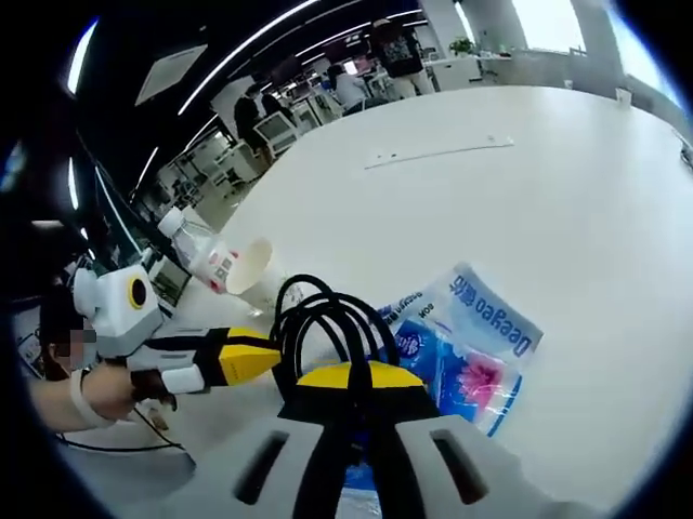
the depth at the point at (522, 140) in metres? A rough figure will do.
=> 0.29 m
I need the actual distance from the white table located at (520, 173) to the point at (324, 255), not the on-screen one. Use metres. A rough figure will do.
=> 0.31 m
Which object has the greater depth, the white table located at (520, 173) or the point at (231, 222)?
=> the point at (231, 222)
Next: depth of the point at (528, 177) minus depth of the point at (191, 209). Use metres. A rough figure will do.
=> -1.32 m
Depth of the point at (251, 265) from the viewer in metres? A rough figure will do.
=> 0.23 m
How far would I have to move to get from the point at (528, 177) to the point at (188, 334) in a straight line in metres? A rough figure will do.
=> 0.44 m
